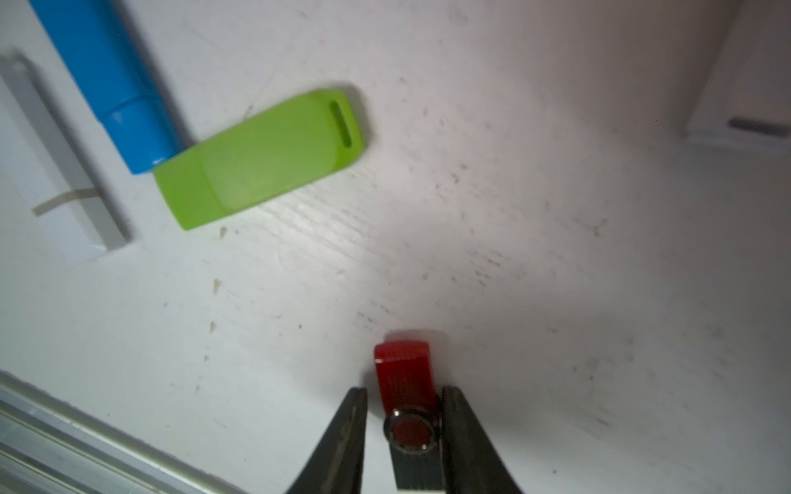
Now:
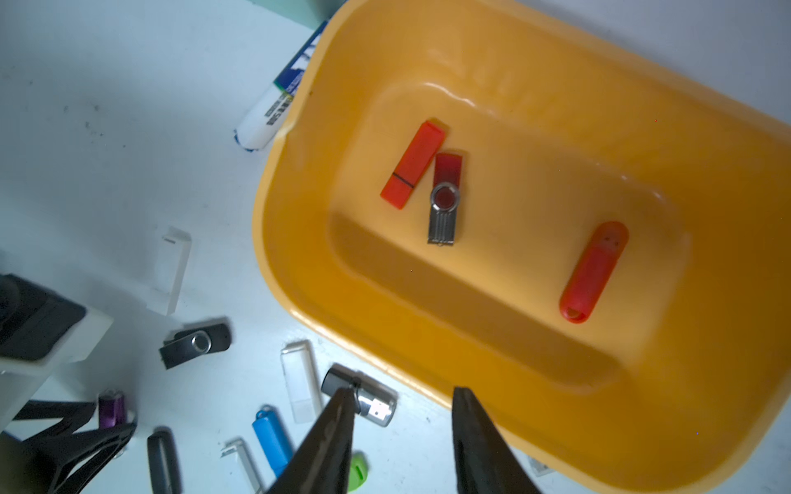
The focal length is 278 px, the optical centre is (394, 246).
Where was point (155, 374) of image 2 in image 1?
out of view
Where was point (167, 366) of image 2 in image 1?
out of view
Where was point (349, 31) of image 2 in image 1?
out of view
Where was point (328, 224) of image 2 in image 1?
out of view
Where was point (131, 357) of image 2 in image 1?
out of view
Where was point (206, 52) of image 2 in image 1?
out of view
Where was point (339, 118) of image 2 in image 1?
out of view
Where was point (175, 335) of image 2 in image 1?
out of view
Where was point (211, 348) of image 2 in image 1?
out of view
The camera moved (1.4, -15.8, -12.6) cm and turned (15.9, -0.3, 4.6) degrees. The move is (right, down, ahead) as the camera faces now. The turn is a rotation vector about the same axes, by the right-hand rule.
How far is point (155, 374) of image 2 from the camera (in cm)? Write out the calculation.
Same point in image 1: out of view, so can't triangulate
Estimated depth: about 21.6 cm
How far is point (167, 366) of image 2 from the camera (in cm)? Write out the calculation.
Same point in image 1: out of view, so can't triangulate
Estimated depth: about 20.6 cm
